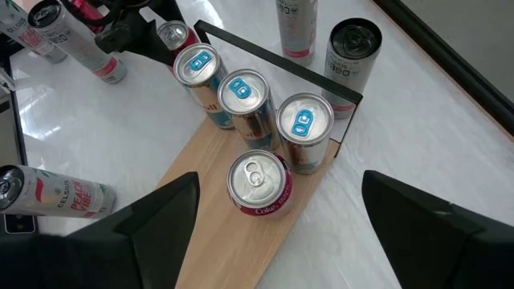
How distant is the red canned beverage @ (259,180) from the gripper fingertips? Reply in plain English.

My estimate: 5.1 in.

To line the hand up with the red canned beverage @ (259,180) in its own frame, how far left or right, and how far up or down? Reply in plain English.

The in-plane displacement from the gripper axis to the red canned beverage @ (259,180) amounts to 0.3 in left and 2.3 in down.

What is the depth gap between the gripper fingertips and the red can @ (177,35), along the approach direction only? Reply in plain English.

11.1 in or so.

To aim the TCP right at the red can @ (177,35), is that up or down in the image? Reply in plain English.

Shift up, then it points at the red can @ (177,35).

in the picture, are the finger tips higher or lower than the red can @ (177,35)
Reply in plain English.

In the picture, the finger tips appear lower than the red can @ (177,35).

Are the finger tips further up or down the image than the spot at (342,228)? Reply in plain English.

In the image, the finger tips appear further up.

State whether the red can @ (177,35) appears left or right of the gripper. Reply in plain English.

Easy: left.

